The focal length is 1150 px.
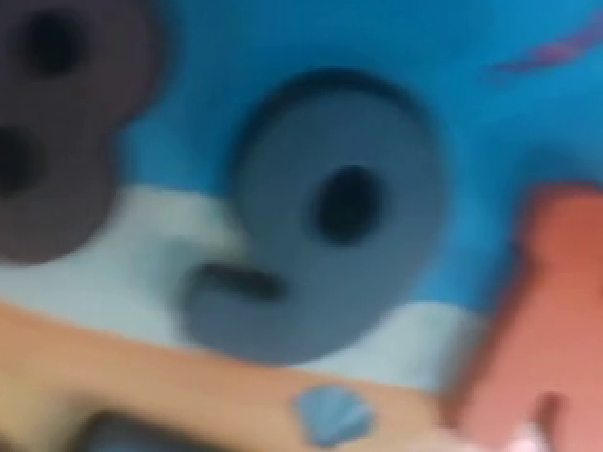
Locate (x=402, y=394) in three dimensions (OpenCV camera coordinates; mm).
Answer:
(15, 24, 164)

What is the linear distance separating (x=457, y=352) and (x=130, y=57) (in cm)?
6.2

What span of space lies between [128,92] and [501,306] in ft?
0.195

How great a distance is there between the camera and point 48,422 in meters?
0.158

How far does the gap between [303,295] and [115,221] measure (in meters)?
0.027

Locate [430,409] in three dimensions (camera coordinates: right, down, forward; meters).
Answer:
(0.019, 0.027, 0.165)

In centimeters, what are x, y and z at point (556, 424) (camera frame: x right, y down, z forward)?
(3.6, 2.8, 16.2)

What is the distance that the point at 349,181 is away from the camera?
15.4 centimetres

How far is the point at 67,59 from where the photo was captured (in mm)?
144

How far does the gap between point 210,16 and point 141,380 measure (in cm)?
5.0

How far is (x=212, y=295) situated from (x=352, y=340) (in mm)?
20

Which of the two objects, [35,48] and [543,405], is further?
[543,405]

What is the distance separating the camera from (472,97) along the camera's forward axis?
15.5cm

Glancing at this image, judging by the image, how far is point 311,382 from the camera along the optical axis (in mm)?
161

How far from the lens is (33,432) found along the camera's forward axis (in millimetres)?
158

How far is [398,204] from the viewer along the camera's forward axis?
0.492 ft

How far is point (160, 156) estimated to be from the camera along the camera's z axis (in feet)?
0.496

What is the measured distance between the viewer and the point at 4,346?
0.155 metres

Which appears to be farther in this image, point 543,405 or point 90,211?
point 543,405
